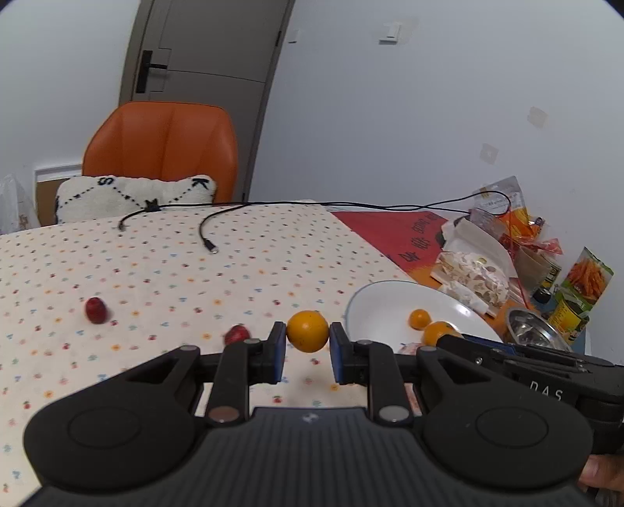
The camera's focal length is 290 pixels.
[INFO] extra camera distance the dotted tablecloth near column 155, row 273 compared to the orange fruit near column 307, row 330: 15.9 centimetres
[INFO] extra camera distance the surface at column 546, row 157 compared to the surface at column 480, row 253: 14.6 centimetres
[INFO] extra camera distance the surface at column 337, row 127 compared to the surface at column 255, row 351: 108.2 centimetres
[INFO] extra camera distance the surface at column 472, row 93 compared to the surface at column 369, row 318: 39.4 centimetres
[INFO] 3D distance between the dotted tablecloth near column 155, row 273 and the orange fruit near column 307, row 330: 24.1 centimetres
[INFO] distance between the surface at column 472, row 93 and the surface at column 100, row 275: 102.7 centimetres
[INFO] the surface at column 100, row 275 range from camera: 27.3 centimetres
